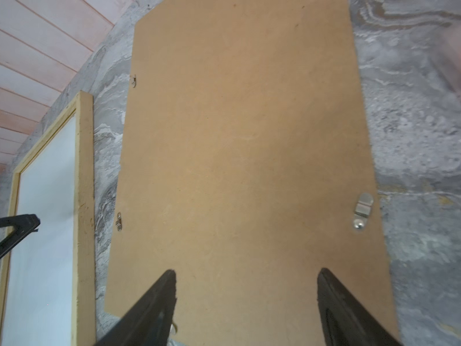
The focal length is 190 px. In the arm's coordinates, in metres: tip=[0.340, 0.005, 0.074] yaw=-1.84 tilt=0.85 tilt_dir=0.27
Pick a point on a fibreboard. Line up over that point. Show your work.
Fibreboard: at (246, 135)
Spot straight below the gripper: (284, 258)
Gap right in the image ≈ -0.031 m
Gap up in the image ≈ 0.098 m
Image right, in the arm's axes = (cos(yaw), sin(yaw)) = (cos(-1.84), sin(-1.84)) = (-0.266, -0.964)
Image up, in the arm's axes = (-sin(yaw), cos(yaw)) = (0.964, -0.266)
Move = gap right · image right + gap up · image up = -0.031 · (-0.266, -0.964) + 0.098 · (0.964, -0.266) = (0.103, 0.004) m
New position = tip + move = (0.340, 0.005) + (0.103, 0.004) = (0.443, 0.009) m
Distance to move = √(0.103² + 0.004²) = 0.103 m
Lined up already (within 0.02 m)? 0.103 ≥ 0.02, so no
